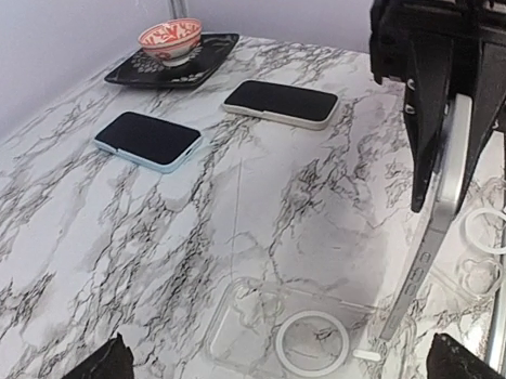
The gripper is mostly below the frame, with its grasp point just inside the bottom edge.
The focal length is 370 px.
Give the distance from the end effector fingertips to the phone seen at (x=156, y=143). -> 38.2 centimetres.
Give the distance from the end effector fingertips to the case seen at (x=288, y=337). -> 18.3 centimetres.
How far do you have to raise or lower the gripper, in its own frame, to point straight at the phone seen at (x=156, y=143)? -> Down 6.1 centimetres.
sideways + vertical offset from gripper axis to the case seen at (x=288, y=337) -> Right 0.9 centimetres / down 13.6 centimetres.
